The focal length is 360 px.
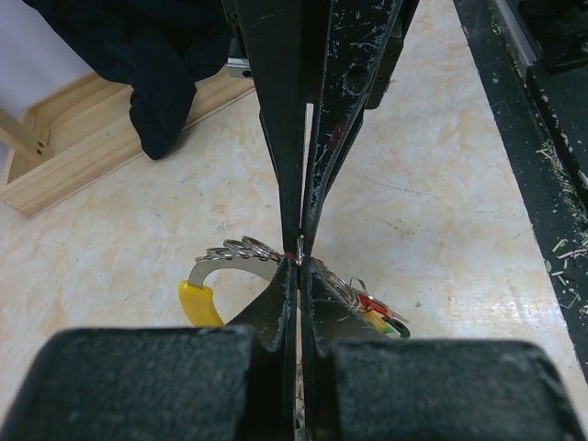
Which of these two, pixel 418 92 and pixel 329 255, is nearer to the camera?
pixel 329 255

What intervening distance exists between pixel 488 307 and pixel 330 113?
188 mm

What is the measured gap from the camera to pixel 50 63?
2.267ft

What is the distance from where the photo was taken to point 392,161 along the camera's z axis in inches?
13.28

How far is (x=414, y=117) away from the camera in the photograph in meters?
0.359

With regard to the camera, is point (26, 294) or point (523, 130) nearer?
point (523, 130)

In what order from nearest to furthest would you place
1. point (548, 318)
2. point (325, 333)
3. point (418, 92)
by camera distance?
point (325, 333) → point (548, 318) → point (418, 92)

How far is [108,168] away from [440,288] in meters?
0.451

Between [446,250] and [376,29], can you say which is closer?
[376,29]

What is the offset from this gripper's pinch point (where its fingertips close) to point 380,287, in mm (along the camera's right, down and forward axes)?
(61, 31, 123)

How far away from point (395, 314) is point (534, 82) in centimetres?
26.0

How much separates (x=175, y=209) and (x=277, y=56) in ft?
1.061

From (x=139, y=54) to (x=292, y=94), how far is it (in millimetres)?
398

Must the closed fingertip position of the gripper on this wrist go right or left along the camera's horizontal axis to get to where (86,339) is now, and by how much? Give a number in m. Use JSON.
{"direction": "left", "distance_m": 0.021}

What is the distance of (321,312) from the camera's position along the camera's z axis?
9.1cm

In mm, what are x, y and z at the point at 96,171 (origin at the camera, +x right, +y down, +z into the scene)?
(-279, -68, 489)

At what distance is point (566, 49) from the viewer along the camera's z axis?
0.328 metres

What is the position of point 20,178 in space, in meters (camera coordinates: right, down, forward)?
(-0.366, -0.056, 0.467)

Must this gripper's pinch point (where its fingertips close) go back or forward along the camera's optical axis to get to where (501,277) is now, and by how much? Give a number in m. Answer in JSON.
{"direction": "forward", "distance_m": 0.097}

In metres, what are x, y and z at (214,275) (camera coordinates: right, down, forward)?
(-0.078, 0.050, 0.334)

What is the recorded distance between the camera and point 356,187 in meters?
0.334

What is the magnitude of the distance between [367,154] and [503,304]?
0.595ft

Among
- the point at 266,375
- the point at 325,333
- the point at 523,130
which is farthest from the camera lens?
the point at 523,130

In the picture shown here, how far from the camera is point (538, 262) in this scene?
24.3 cm

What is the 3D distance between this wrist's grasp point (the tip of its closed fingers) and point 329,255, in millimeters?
156

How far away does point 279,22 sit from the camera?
0.107 metres

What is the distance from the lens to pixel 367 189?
0.329m
